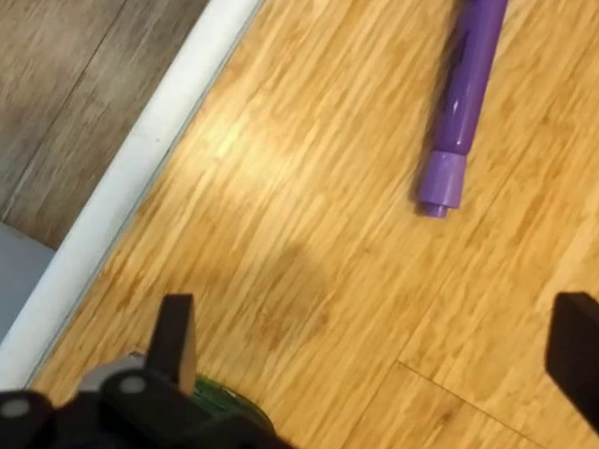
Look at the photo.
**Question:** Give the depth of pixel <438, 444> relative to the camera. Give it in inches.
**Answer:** Roughly 12.5 inches.

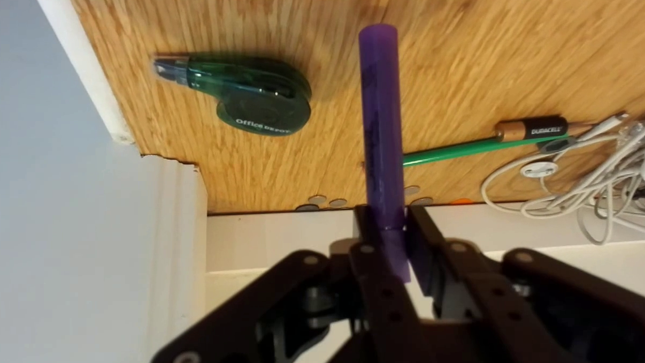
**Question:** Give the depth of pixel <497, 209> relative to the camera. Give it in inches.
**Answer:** Roughly 16.6 inches.

